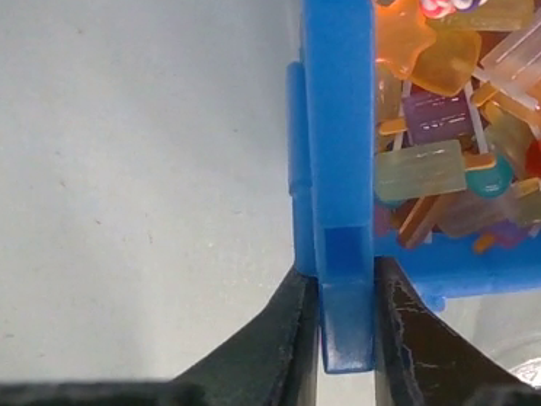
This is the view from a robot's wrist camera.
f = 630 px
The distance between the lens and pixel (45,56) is 0.215 m.
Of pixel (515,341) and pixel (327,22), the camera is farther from pixel (515,341).
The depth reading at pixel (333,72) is 0.102 m.
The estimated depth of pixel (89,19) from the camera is 0.209 m.
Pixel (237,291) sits 0.263 m from the camera.
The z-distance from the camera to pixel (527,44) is 0.159 m.
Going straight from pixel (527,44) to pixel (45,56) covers 0.152 m.
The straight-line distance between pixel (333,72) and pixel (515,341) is 0.220 m.
